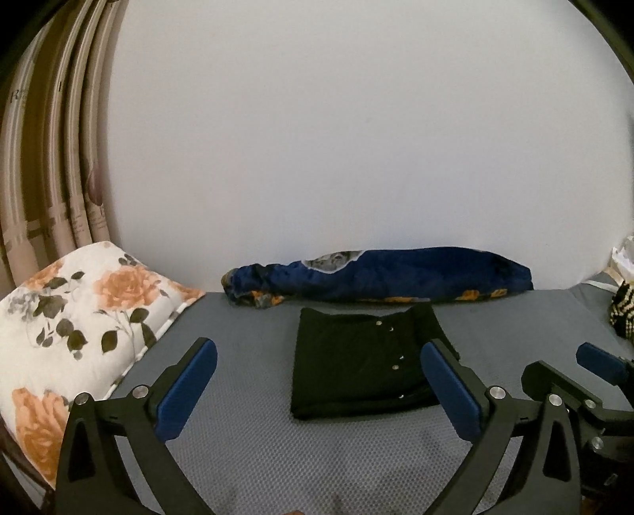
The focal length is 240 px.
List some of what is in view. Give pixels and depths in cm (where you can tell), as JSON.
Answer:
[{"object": "black pants", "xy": [357, 361], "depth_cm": 36.1}, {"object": "rolled dark blue floral blanket", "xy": [380, 277], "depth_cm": 52.1}, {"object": "grey bed", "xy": [246, 436], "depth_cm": 26.6}, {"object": "white floral pillow", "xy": [71, 329]}]

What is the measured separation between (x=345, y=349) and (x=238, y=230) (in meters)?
0.425

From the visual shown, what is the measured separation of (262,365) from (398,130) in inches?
22.73

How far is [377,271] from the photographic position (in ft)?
1.717

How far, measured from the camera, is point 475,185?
1.674ft

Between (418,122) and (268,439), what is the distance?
683 millimetres

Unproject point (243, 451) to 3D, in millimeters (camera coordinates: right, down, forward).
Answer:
(-98, 242, 243)

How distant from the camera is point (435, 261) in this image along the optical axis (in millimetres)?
521

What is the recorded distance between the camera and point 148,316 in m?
0.441

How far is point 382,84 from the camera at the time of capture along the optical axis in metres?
0.438

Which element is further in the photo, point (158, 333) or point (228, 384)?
point (158, 333)

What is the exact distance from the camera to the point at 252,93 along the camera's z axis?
0.475m

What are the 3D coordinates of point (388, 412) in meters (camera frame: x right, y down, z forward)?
(0.100, 0.205, 0.293)

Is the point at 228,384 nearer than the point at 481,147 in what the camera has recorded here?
Yes

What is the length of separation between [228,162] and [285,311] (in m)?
0.403

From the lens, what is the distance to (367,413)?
29.2 cm

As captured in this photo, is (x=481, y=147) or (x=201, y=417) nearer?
(x=201, y=417)

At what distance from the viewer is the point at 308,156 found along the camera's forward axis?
0.538m
